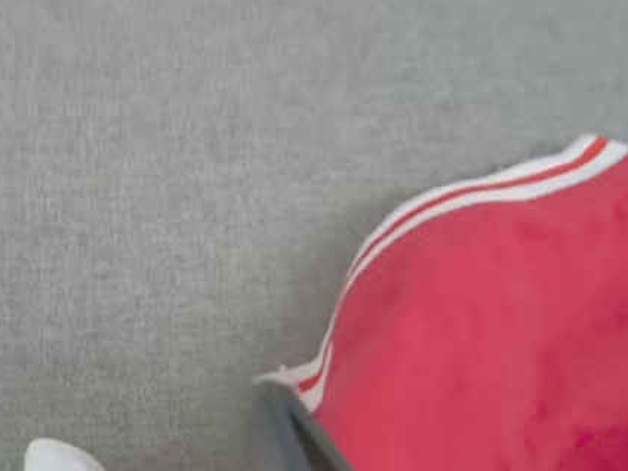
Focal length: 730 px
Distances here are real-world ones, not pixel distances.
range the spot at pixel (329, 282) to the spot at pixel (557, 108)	11 centimetres
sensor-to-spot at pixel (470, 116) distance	28 centimetres
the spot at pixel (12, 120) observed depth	25 centimetres
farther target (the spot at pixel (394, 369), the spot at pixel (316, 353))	The spot at pixel (316, 353)
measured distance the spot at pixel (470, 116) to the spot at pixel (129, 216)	13 centimetres
